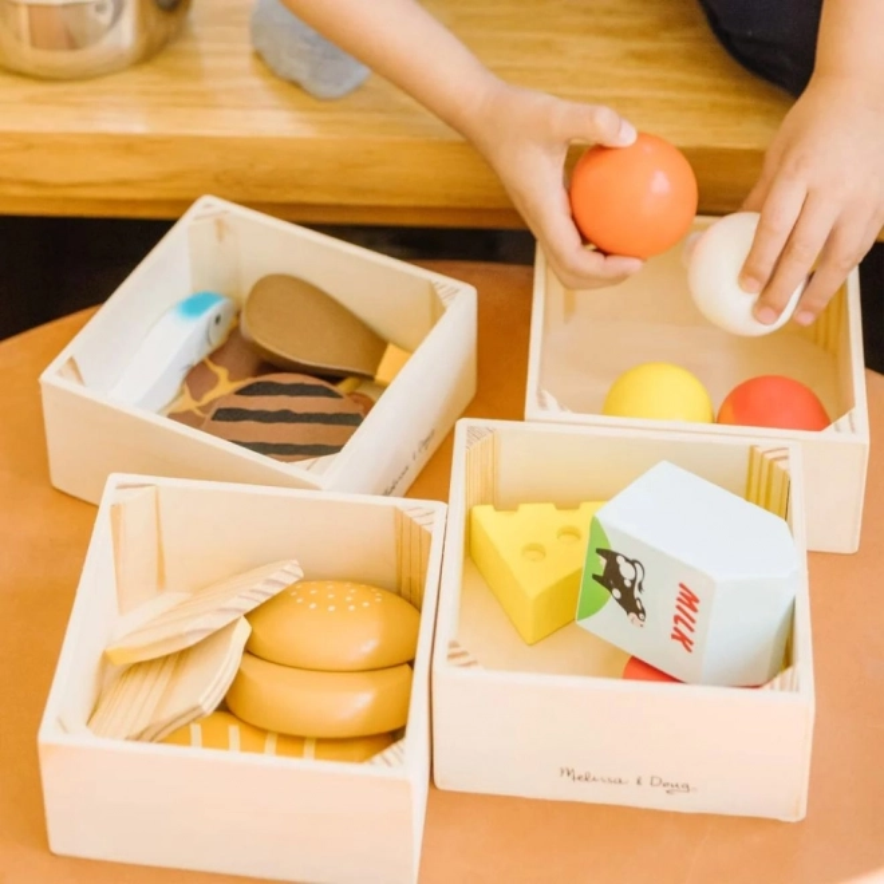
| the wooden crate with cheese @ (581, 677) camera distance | 67.0 centimetres. |
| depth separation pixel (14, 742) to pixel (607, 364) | 14.2 centimetres. |
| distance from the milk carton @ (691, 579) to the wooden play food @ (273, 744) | 14.8 centimetres. |
